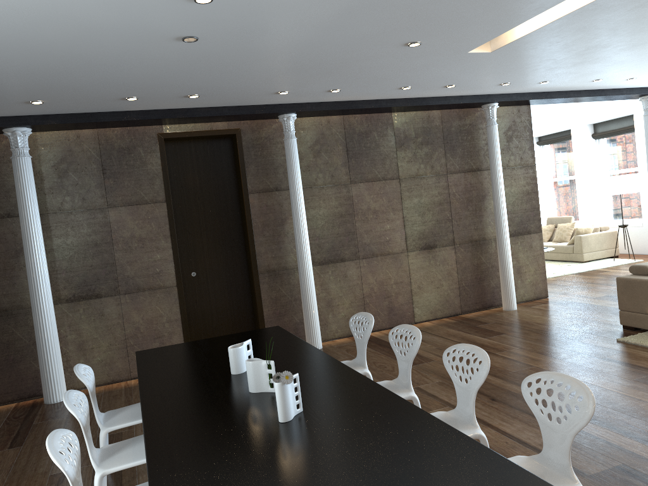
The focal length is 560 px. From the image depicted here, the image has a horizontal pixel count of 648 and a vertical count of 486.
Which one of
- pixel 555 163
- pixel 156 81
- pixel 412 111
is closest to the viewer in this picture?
pixel 156 81

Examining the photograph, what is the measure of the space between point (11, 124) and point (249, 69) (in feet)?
8.57

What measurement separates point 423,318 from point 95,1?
5838 millimetres

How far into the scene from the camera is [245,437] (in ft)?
8.04

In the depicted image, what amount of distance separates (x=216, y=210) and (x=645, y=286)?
4.92m

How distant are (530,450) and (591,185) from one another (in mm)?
11017

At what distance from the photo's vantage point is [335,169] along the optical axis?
24.0ft

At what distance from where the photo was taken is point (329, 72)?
539 cm

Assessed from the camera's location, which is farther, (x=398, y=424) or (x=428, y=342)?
(x=428, y=342)

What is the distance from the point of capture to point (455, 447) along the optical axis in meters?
2.12

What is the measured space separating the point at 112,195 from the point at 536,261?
5.99m

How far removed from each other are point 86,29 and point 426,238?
17.3 feet

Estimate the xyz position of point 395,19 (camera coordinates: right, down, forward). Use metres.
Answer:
(0.52, -1.62, 4.08)

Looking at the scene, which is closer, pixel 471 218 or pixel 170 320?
pixel 170 320

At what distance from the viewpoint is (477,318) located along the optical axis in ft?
25.0

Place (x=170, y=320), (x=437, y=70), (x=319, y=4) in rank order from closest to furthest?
(x=319, y=4), (x=437, y=70), (x=170, y=320)

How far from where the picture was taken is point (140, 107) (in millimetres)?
5969

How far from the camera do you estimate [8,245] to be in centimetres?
605

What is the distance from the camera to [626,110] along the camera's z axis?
36.7 ft

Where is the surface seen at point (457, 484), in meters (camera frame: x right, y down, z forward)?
(0.44, 0.79, 1.84)

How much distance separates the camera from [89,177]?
631cm

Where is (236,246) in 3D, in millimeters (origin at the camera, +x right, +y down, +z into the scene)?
(-1111, 44, 7117)

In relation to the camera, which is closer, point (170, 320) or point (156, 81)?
point (156, 81)
